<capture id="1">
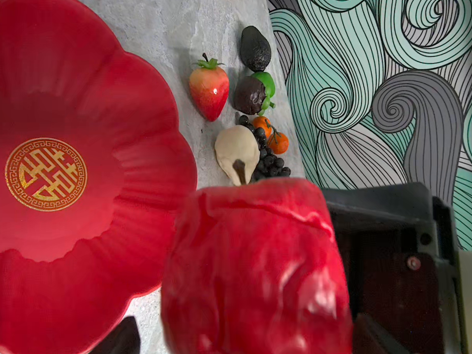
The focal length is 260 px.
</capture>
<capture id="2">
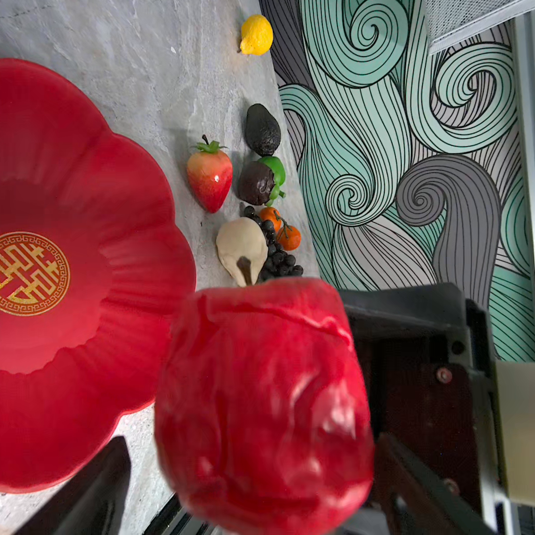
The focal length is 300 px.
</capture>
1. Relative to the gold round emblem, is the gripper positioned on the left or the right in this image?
right
